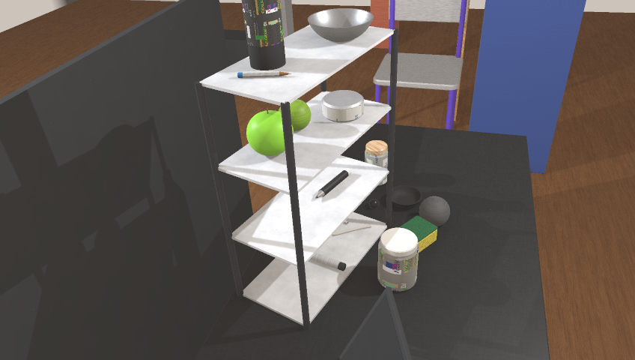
**I'm trying to figure out if the pencil seen at (261, 74) or the can seen at (342, 106) is closer to the camera. Which?
(A) the can
(B) the pencil**
(B)

**I'm trying to figure out if the spot at (384, 286) or the spot at (494, 82) is closer to the camera. Which?
(A) the spot at (494, 82)
(B) the spot at (384, 286)**
(B)

**I'm trying to figure out if the spot at (383, 260) or the spot at (359, 243) is closer to the camera. Which?
(A) the spot at (359, 243)
(B) the spot at (383, 260)**
(B)

**I'm trying to figure out if the spot at (229, 87) or the spot at (351, 231) is closer to the camera. Which?
(A) the spot at (229, 87)
(B) the spot at (351, 231)**
(A)

**From the camera, how far is the marker seen at (333, 183)?
(A) 107.5 centimetres
(B) 179.0 centimetres**
(A)

**From the can seen at (342, 106), how far is the pencil seen at (261, 74)?
(A) 201.5 centimetres
(B) 47.6 centimetres
(C) 97.9 centimetres
(D) 23.1 centimetres**
(D)

